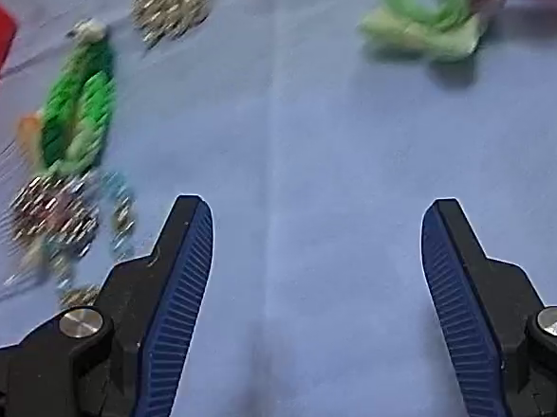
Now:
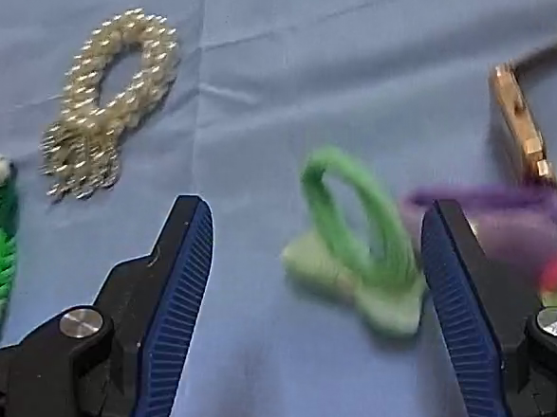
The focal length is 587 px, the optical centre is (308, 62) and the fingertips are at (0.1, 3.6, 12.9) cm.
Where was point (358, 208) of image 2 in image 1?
out of view
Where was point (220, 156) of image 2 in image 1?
out of view
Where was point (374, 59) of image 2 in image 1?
out of view
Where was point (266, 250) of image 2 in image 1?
[342, 37]
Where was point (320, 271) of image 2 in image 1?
[390, 28]
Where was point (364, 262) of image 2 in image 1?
[428, 11]
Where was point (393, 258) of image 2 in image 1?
[451, 2]
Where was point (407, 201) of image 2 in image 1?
out of view
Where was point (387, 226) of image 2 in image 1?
out of view
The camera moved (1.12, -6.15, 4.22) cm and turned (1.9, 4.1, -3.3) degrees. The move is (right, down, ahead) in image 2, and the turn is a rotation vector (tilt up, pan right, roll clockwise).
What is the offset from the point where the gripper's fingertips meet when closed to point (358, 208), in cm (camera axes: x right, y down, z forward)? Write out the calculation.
In image 1: out of view, so can't triangulate
Depth by eye: about 17.6 cm
Right of the camera = (x - centre x) * depth / focal length = (358 - 308) * 17.6 / 587 = 1.5 cm
Down from the camera = (y - centre y) * depth / focal length = (208 - 62) * 17.6 / 587 = 4.4 cm
Offset = (right, down, depth) - fingertips = (1.5, 4.4, 17.6) - (0.1, 3.6, 12.9) = (1.4, 0.8, 4.7) cm
Would the fingertips close on that exact spot? no
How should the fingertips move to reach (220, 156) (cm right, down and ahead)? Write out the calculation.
In image 1: out of view, so can't triangulate
Depth by eye: about 20.6 cm
Right of the camera: about -3.2 cm
Down from the camera: about 3.4 cm
Offset = (right, down, depth) - fingertips = (-3.2, 3.4, 20.6) - (0.1, 3.6, 12.9) = (-3.3, -0.2, 7.7) cm
Would the fingertips close on that exact spot? no
